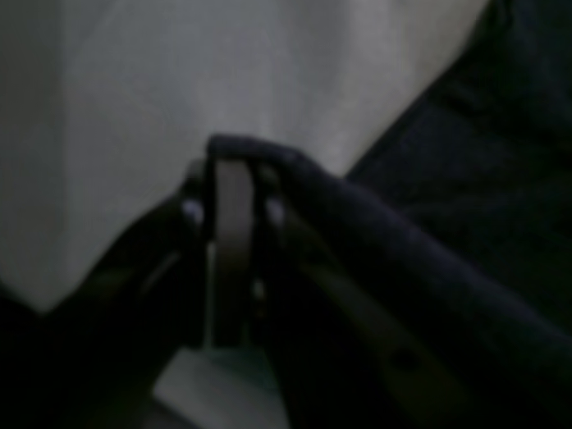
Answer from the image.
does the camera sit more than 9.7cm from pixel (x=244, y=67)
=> yes
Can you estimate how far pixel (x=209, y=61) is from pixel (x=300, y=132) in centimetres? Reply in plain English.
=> The distance of pixel (x=300, y=132) from pixel (x=209, y=61) is about 5.7cm.
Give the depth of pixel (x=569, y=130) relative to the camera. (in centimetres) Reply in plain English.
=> Pixel (x=569, y=130) is at a depth of 22.0cm.
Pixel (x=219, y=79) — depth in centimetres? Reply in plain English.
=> Pixel (x=219, y=79) lies at roughly 21.6cm from the camera.
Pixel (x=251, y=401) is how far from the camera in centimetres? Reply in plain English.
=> Pixel (x=251, y=401) appears at a camera distance of 20.2cm.
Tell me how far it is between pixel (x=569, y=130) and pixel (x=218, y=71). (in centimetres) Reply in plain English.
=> As the crow flies, pixel (x=569, y=130) to pixel (x=218, y=71) is 16.2cm.
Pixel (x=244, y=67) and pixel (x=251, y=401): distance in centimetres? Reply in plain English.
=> The 3D distance between pixel (x=244, y=67) and pixel (x=251, y=401) comes to 15.8cm.
